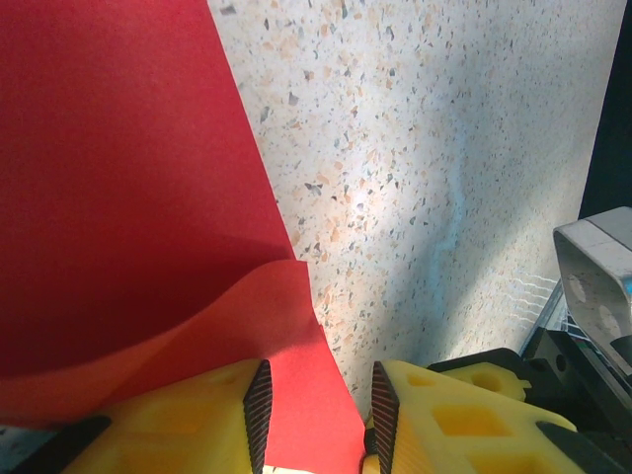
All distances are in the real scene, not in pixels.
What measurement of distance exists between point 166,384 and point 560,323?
0.70m

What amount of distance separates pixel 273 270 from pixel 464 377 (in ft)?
0.35

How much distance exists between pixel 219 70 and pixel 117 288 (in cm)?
4.2

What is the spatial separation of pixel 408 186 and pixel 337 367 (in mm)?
66

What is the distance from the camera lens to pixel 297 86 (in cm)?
8.7

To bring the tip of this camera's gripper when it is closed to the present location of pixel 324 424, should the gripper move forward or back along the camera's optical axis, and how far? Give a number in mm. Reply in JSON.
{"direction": "forward", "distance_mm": 29}

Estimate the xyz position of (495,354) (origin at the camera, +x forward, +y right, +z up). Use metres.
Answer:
(0.161, 0.075, -0.049)

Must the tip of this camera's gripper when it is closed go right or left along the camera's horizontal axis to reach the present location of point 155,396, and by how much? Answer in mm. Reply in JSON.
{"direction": "left", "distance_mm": 30}

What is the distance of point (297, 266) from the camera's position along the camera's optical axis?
9.6 centimetres

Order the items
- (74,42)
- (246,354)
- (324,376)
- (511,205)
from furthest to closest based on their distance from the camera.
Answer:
(511,205) > (324,376) > (246,354) > (74,42)

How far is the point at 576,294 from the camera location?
0.14 m

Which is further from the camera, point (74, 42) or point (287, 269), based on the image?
point (287, 269)

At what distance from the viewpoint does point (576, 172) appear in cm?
42.9

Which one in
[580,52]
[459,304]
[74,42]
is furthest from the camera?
[580,52]

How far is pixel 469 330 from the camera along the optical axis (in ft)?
0.79

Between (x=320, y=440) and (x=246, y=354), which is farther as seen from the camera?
(x=320, y=440)

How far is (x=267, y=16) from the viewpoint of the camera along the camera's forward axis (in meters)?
0.08

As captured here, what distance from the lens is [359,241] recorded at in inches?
4.75

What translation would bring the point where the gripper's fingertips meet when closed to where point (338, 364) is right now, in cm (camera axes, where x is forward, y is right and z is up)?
(3.4, 0.6, -0.8)

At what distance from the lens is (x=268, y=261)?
0.09 metres

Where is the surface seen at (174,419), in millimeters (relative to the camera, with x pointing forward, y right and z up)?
(65, -24, -31)

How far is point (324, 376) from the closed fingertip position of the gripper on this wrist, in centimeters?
2.5

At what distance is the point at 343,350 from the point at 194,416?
0.229 feet

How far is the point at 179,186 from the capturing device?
0.07 metres

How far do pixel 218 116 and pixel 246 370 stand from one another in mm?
51

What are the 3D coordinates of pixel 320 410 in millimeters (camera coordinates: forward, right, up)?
(118, 1, -54)

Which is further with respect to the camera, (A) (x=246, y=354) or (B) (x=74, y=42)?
(A) (x=246, y=354)
